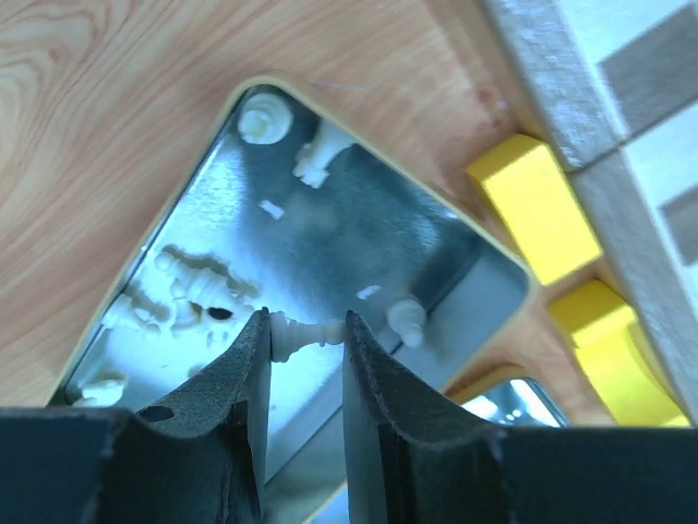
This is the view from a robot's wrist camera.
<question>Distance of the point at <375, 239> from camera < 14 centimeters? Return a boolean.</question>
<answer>false</answer>
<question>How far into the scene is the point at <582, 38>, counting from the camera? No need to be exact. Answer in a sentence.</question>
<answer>The camera sees the point at <582, 38> at a depth of 15 centimeters.</answer>
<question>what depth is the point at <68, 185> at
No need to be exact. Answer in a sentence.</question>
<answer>The point at <68, 185> has a depth from the camera of 18 centimeters.</answer>
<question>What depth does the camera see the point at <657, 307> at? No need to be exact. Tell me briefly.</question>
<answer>The depth of the point at <657, 307> is 19 centimeters.</answer>
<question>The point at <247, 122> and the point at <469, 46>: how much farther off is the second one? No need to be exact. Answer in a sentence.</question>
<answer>How much farther the point at <469, 46> is than the point at <247, 122> from the camera: 2 centimeters.</answer>
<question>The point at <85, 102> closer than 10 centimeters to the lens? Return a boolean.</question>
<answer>false</answer>
